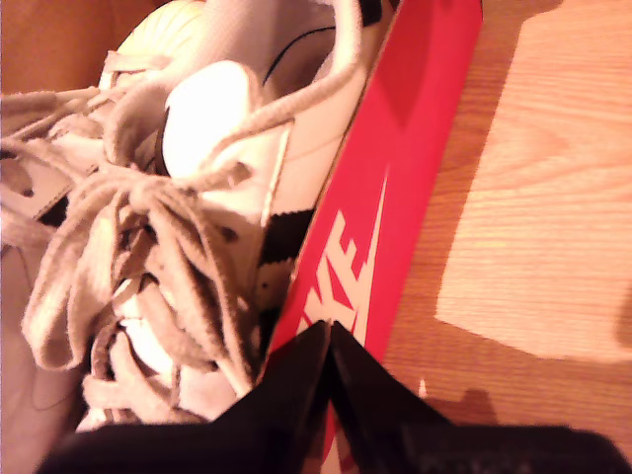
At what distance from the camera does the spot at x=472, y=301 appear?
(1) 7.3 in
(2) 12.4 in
1
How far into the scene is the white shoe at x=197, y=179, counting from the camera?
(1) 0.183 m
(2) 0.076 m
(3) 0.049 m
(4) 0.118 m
4
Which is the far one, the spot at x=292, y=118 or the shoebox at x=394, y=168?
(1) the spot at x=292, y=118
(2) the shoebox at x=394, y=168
2
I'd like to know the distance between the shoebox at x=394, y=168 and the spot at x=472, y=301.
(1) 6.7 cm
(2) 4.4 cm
1
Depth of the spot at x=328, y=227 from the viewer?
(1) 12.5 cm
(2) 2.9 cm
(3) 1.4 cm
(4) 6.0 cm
1
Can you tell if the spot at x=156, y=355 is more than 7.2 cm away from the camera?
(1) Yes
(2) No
1
